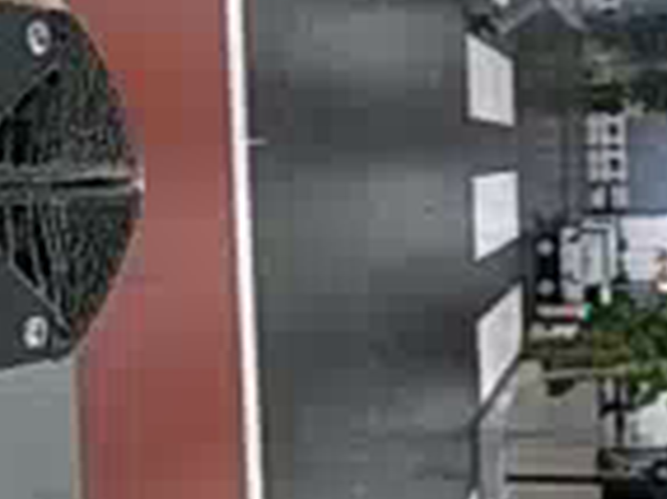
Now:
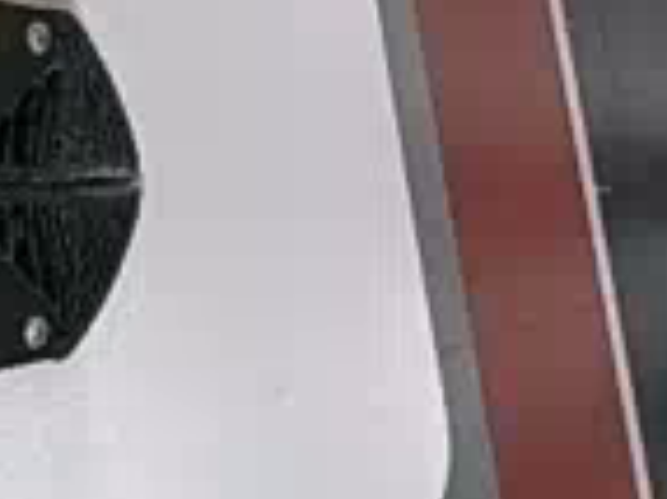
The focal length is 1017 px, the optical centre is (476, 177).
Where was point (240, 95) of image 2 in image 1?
out of view
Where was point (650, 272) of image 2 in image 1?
[297, 226]
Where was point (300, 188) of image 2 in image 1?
out of view
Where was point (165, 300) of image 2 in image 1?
out of view
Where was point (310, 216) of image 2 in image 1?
out of view
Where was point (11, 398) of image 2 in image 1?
out of view
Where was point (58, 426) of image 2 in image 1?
out of view
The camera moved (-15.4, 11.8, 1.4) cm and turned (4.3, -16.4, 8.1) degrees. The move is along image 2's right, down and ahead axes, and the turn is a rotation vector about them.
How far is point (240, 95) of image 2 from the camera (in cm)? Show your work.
Match in image 1: out of view, so can't triangulate
Depth ≈ 35.7 cm
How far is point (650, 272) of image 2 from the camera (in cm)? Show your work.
Match in image 1: (297, 226)
Lens distortion: small
Without the rotation = (297, 226) rotated by (-4.3, 16.4, -8.1) degrees = (603, 307)
Parallax in x = 603 − 650 = -47 px
Pixels from centre = 603 − 476 = 127 px
Depth = (focal length × move right − pixels from centre × move ahead) ÷ parallax = (1017 × (-15.4) − 127 × 1.4) ÷ (-47) = (-15661.8 − 177.8) ÷ (-47) = -15839.6 ÷ (-47) = 337.0 cm
